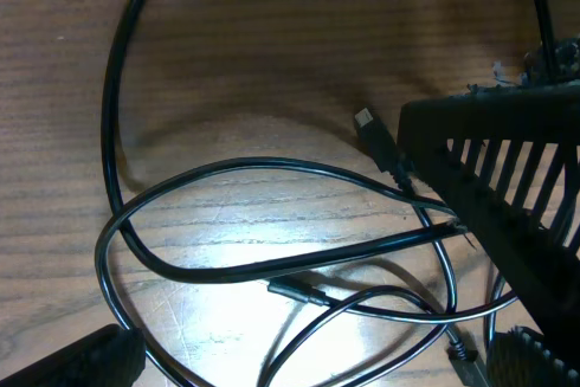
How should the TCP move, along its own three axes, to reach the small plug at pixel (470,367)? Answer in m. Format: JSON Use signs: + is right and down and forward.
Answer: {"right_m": 0.077, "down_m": 0.082, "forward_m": 0.068}
